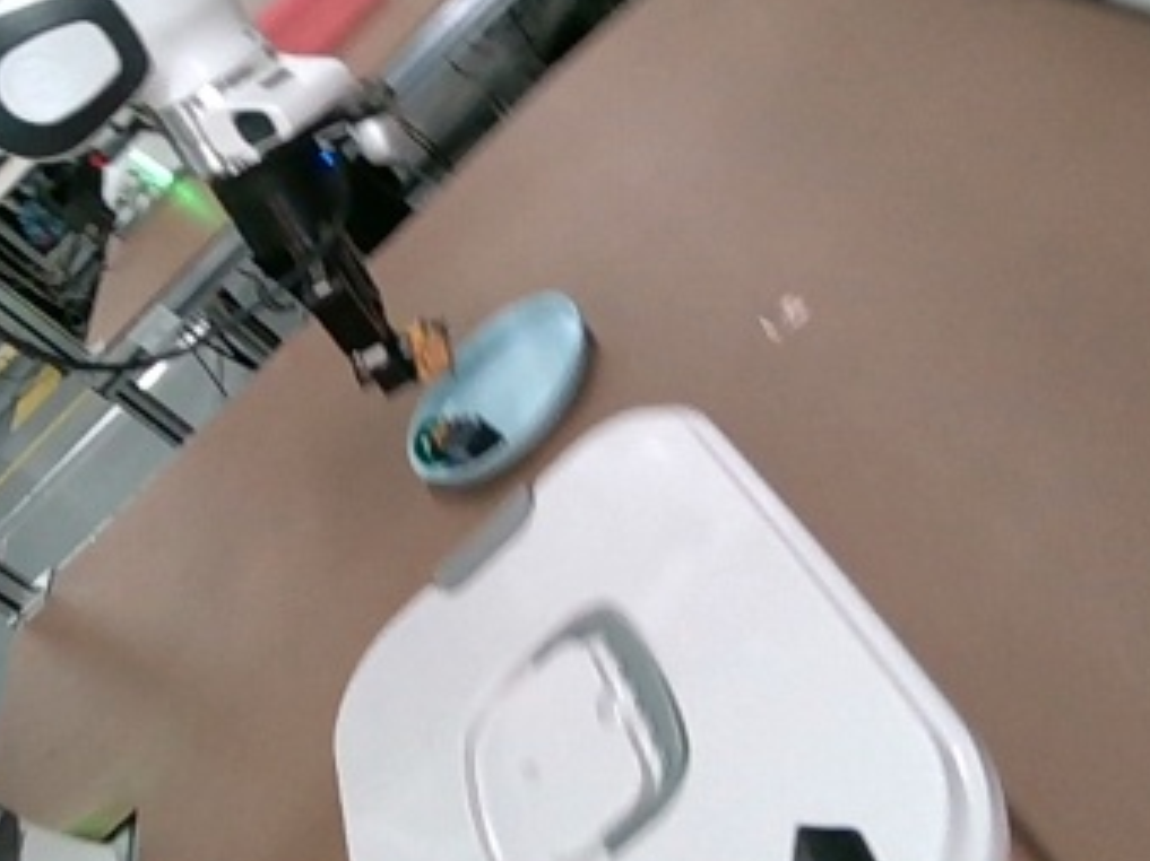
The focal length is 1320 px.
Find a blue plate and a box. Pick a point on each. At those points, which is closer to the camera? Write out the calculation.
Blue plate: at (503, 384), depth ≈ 103.9 cm
Box: at (666, 811), depth ≈ 43.4 cm
Depths: 43.4 < 103.9
Closer: box
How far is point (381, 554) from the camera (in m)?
1.041
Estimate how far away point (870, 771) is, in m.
0.388
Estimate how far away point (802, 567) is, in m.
0.462
